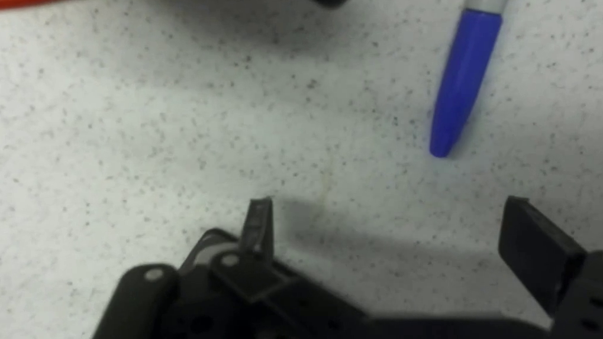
Input: Estimate the camera's range to point (x=39, y=166). Report lengths in cm. No need to be exact. Just the number.
Output: 17
Input: Measure how much further back point (x=597, y=59) is relative to point (x=236, y=266). Report lengths in cm. No need to be exact. Just the number.
Output: 4
Input: Which is closer to where the photo was taken from, point (x=42, y=48) or point (x=352, y=216)?
Output: point (x=42, y=48)
Input: distance camera point (x=411, y=17)
Report lengths in cm. No need to be exact. Just the number.
Output: 15
Input: What's the distance to point (x=497, y=118) from the camera position (cm)? No need to be exact. Just the number.
Output: 16
Input: What's the 3D distance point (x=411, y=17) to point (x=497, y=118) (cm)? No need to be exact. Just the number.
Output: 5
